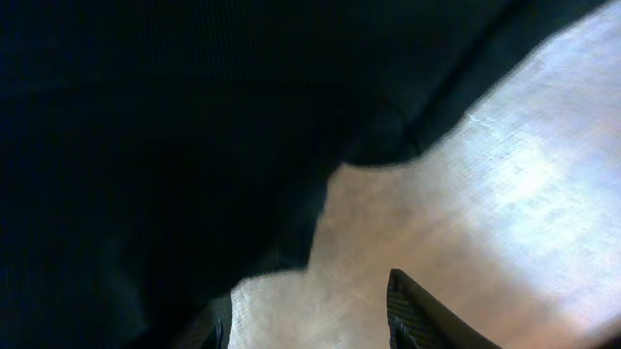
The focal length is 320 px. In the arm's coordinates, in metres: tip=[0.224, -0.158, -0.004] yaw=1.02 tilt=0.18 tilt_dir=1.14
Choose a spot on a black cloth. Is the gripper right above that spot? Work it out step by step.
Black cloth: pixel (190, 108)
Spot straight below the gripper: (303, 264)
Gap right in the picture ~ -0.029 m
Gap up in the picture ~ 0.053 m
Picture right, in the arm's axes = (cos(yaw), sin(yaw)) = (cos(1.02), sin(1.02)) = (0.523, 0.852)
Picture up, in the arm's axes = (-sin(yaw), cos(yaw)) = (-0.852, 0.523)
Move = gap right * picture right + gap up * picture up = -0.029 * (0.523, 0.852) + 0.053 * (-0.852, 0.523) = (-0.060, 0.003) m
Goal = tip + move = (0.224, -0.158) + (-0.060, 0.003) = (0.164, -0.155) m
Distance to move = sqrt((-0.060)**2 + 0.003**2) = 0.060 m
Lined up (within 0.02 m)? 0.060 >= 0.02, so no
